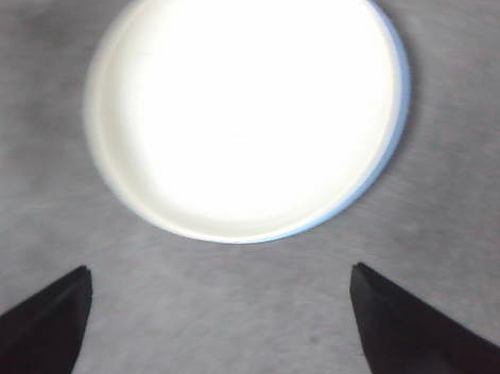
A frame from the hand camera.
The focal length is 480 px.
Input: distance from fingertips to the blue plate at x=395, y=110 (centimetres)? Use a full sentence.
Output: The distance from the fingertips to the blue plate at x=395, y=110 is 21.9 cm.
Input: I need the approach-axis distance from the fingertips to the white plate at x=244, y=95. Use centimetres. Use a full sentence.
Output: The forward distance from the fingertips along the gripper's pointing direction to the white plate at x=244, y=95 is 23.8 cm.
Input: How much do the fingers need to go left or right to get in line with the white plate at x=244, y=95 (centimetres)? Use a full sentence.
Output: The arm's lateral step to align the jaws with the white plate at x=244, y=95 is 1.7 cm to the right.
